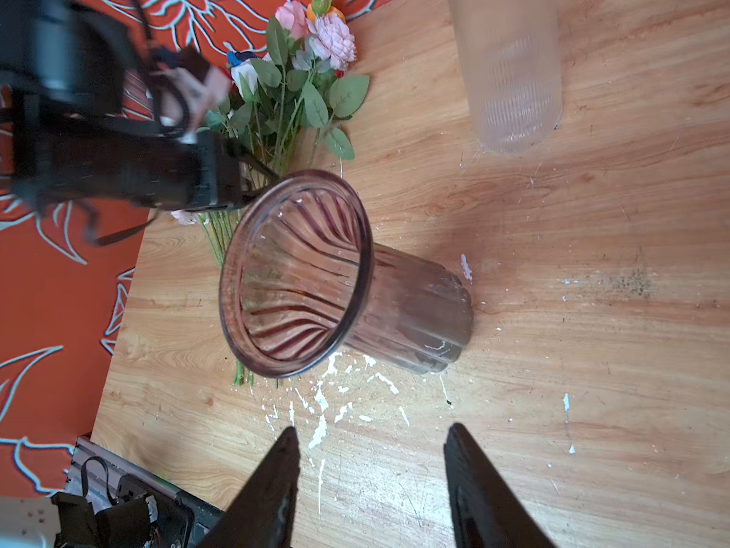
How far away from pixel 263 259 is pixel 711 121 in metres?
0.370

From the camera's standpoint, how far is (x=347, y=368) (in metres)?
0.367

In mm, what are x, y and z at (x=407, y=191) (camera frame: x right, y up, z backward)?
(54, 97, -380)

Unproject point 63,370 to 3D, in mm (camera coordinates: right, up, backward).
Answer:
(-608, -181, -643)

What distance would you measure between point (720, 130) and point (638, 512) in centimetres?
28.6

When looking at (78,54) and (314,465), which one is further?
(314,465)

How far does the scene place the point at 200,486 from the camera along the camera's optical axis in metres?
0.448

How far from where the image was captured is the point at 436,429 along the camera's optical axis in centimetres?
30.2

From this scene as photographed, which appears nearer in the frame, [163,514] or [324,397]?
[324,397]

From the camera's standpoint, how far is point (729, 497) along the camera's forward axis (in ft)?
0.652

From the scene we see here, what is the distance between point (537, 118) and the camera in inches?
11.25

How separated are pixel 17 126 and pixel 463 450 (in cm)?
31.6

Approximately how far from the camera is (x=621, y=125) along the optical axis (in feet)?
0.900

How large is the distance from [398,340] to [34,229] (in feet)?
2.571

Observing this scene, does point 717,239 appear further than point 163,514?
No

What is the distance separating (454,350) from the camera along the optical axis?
0.911ft

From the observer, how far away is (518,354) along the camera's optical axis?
0.279m

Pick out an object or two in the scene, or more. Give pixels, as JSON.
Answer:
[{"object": "tall clear ribbed vase", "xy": [511, 80]}, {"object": "brown ribbed glass vase", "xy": [325, 285]}]
